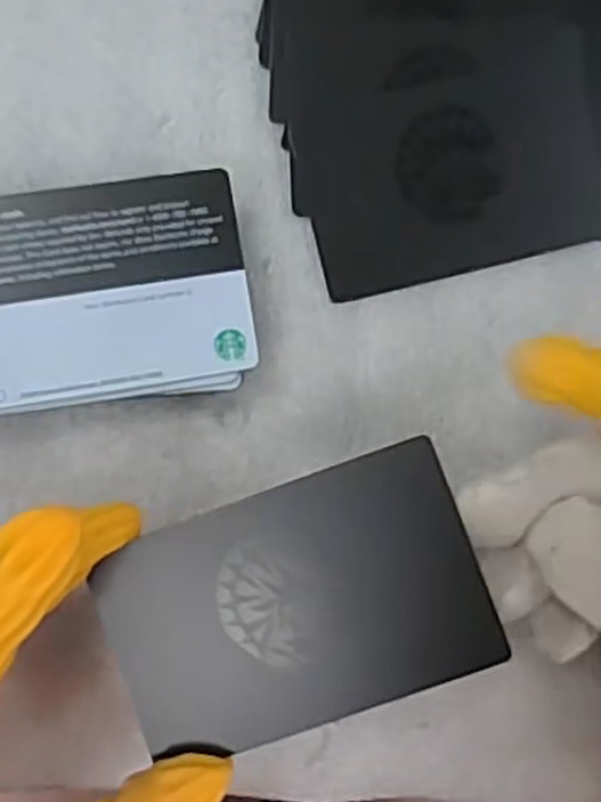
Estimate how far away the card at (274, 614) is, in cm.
20.8
